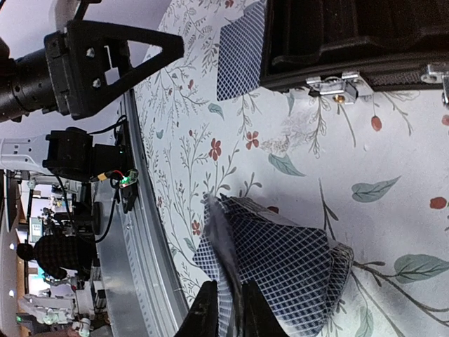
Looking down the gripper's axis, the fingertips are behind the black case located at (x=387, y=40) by 0.8 in.
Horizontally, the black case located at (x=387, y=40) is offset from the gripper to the right.
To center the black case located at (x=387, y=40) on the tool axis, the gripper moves 2.4 in to the right and 4.0 in up.
